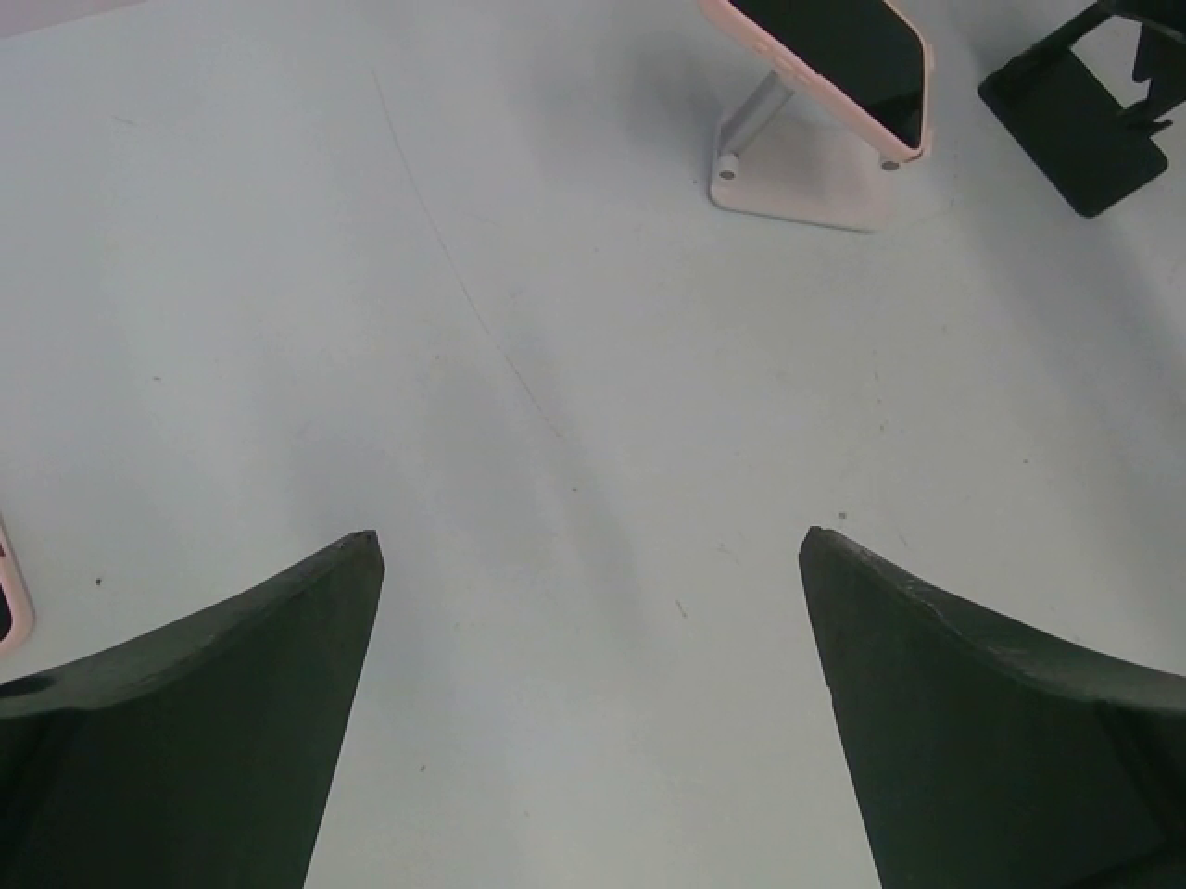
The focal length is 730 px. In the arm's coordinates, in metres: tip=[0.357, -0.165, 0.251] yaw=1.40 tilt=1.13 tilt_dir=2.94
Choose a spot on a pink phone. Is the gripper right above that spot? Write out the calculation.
Pink phone: pixel (13, 601)
Where the gripper would land: (569, 596)
Offset right in the image ~ -0.273 m
Offset up in the image ~ -0.004 m
Image right, in the arm's axes = (cos(yaw), sin(yaw)) = (cos(1.40), sin(1.40)) = (0.170, 0.985)
Image up, in the arm's axes = (-sin(yaw), cos(yaw)) = (-0.985, 0.170)
Move = offset right * image right + offset up * image up = -0.273 * (0.170, 0.985) + (-0.004) * (-0.985, 0.170) = (-0.042, -0.270) m
Goal = tip + move = (0.357, -0.165) + (-0.042, -0.270) = (0.315, -0.435) m
Distance to move = sqrt((-0.042)**2 + (-0.270)**2) = 0.273 m
Lined up (within 0.02 m)? 0.273 >= 0.02, so no
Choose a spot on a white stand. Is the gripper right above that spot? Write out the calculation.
White stand: pixel (784, 167)
Where the gripper would land: (569, 596)
Offset right in the image ~ 0.130 m
Offset up in the image ~ 0.258 m
Image right, in the arm's axes = (cos(yaw), sin(yaw)) = (cos(1.40), sin(1.40)) = (0.170, 0.985)
Image up, in the arm's axes = (-sin(yaw), cos(yaw)) = (-0.985, 0.170)
Move = offset right * image right + offset up * image up = 0.130 * (0.170, 0.985) + 0.258 * (-0.985, 0.170) = (-0.232, 0.172) m
Goal = tip + move = (0.357, -0.165) + (-0.232, 0.172) = (0.125, 0.007) m
Distance to move = sqrt((-0.232)**2 + 0.172**2) = 0.289 m
Lined up (within 0.02 m)? 0.289 >= 0.02, so no
